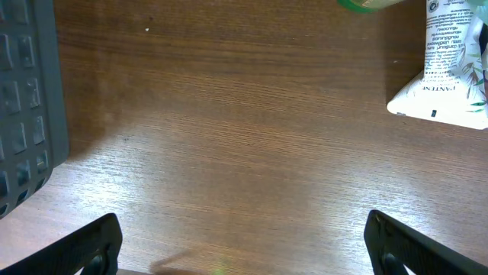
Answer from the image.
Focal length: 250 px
**Does the end effector need a leftward or rightward shift to align with the white Pantene sachet seen at 450,69? Use a full sentence.**
To center on the white Pantene sachet seen at 450,69, the arm must translate right.

**How far must the jaws travel forward to reach the level of the white Pantene sachet seen at 450,69? Use a full sentence.**
The along-axis distance from the fingertips to the white Pantene sachet seen at 450,69 works out to 12.4 cm.

**As seen by the hand camera, should the hand move up or down to line up on the white Pantene sachet seen at 450,69? Use a full sentence.**
Pointing the TCP at the white Pantene sachet seen at 450,69 means moving it in the image up.

